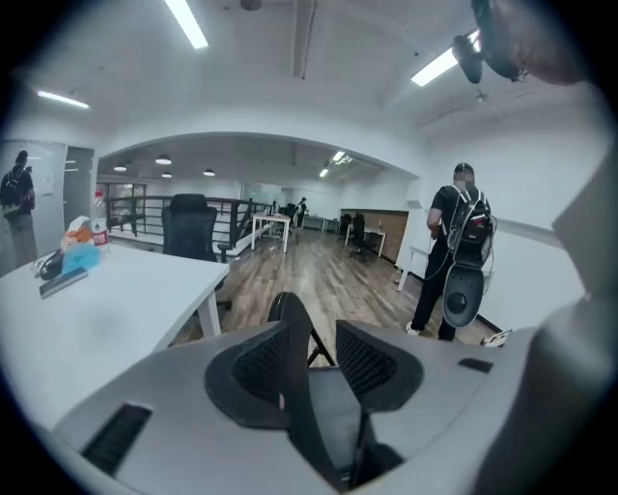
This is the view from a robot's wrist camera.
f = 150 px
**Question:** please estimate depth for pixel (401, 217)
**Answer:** Somewhere near 3.46 m.

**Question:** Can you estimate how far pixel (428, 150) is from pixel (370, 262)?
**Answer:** About 3.00 m, straight-line.

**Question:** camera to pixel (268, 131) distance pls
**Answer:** It's roughly 2.06 m from the lens.

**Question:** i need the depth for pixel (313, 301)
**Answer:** I'd say 1.66 m.

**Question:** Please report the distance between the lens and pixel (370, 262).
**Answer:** Depth: 3.58 m.

